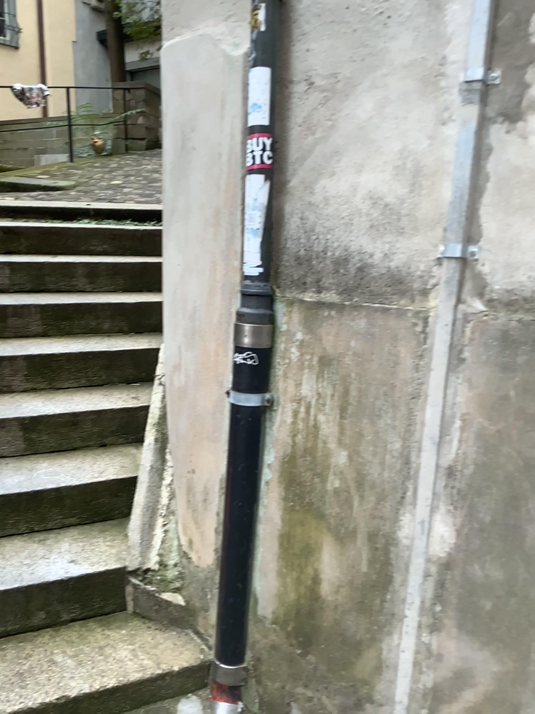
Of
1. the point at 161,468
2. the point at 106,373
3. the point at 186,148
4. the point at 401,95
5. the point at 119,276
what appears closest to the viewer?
the point at 401,95

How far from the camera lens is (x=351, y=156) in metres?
1.58

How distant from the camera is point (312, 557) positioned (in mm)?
1663

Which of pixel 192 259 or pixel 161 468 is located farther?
pixel 161 468

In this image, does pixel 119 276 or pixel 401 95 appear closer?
pixel 401 95

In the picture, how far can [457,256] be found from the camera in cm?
141

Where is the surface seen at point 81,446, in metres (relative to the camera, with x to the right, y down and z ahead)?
(-0.79, 0.41, 2.53)

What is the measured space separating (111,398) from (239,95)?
1.52 metres

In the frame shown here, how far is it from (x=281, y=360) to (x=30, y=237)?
2448 mm

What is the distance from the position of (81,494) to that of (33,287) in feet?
4.57

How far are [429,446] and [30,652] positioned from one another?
4.70 ft

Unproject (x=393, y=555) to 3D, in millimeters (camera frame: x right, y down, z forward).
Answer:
(325, 529, 1520)

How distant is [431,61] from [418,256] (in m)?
0.47

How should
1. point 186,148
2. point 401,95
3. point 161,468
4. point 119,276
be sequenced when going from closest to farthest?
1. point 401,95
2. point 186,148
3. point 161,468
4. point 119,276

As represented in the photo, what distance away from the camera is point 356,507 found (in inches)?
62.0

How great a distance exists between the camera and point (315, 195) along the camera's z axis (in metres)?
1.65

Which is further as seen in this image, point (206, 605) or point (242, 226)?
point (206, 605)

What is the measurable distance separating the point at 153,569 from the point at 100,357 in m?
1.20

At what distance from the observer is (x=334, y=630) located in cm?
163

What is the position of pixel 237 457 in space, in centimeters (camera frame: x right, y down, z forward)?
(-9, 32, 174)

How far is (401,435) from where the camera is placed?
149 cm

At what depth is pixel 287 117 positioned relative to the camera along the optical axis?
1691 mm

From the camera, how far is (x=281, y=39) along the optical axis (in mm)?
1676
